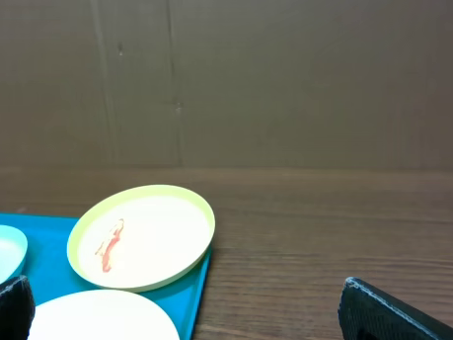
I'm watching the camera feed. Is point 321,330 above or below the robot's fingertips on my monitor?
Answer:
Below
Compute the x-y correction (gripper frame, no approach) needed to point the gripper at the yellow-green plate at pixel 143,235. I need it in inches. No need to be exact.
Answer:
Left by 2 in / down by 7 in
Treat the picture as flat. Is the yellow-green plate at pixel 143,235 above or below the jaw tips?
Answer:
Above
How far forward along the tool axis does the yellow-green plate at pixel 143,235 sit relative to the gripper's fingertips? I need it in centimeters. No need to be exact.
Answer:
Around 28 cm
